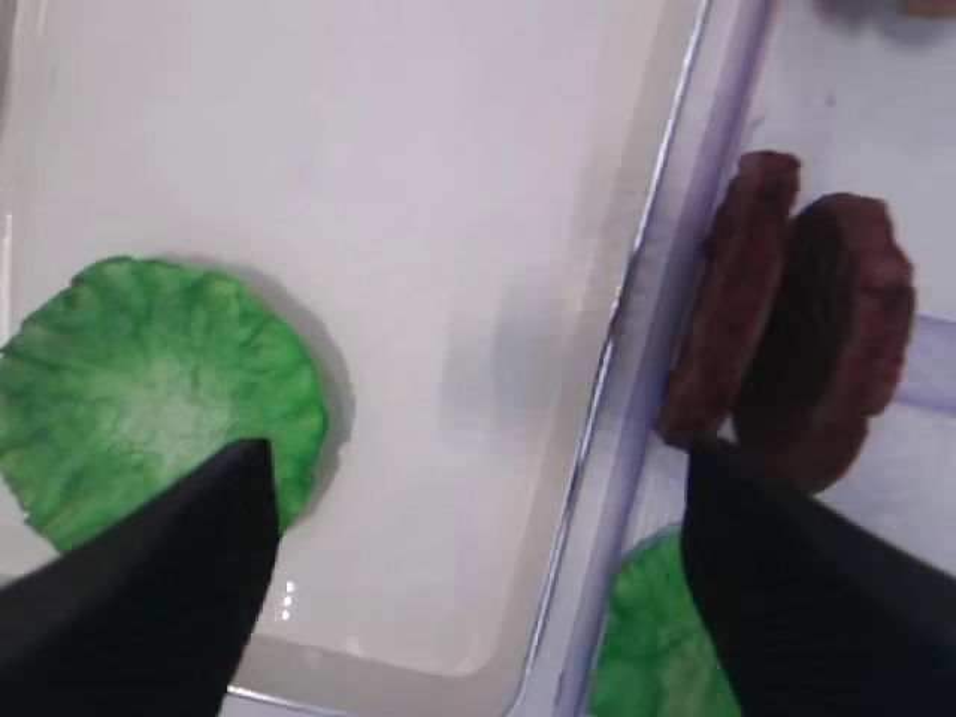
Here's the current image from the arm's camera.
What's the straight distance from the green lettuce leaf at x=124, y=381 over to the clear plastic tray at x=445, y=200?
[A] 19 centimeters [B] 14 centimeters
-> [B]
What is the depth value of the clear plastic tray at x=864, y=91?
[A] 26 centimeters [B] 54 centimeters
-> [A]
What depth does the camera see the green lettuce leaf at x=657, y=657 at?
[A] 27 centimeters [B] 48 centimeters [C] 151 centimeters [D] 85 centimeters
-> [A]
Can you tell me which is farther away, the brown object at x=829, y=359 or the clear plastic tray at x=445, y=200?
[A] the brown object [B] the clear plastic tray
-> [B]
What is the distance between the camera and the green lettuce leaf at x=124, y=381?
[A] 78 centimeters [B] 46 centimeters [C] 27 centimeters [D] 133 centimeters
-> [C]
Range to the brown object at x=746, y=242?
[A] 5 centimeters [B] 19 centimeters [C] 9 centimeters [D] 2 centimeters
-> [B]
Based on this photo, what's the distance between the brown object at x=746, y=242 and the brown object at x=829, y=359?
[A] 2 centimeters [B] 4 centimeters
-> [B]
